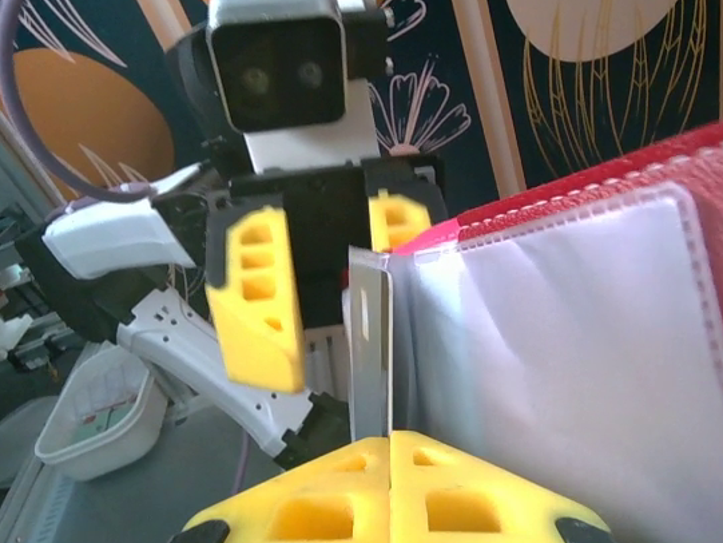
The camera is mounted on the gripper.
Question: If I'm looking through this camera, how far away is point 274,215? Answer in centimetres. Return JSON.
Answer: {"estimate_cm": 18.2}

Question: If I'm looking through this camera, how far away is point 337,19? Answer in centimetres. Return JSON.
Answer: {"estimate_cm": 16.2}

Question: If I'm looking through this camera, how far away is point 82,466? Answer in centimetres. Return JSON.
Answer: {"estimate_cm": 75.3}

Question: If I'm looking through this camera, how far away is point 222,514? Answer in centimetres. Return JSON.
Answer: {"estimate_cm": 6.6}

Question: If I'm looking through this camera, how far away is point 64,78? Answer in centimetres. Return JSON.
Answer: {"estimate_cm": 63.2}

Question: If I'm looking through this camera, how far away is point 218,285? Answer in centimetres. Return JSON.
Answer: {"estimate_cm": 15.9}

